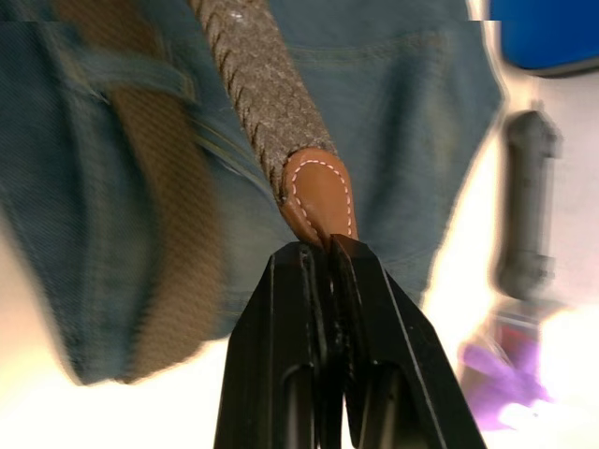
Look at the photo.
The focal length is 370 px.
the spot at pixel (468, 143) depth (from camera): 14.6 inches
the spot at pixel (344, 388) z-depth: 2.5 inches
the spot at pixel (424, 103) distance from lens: 11.4 inches
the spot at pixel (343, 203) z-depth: 4.0 inches
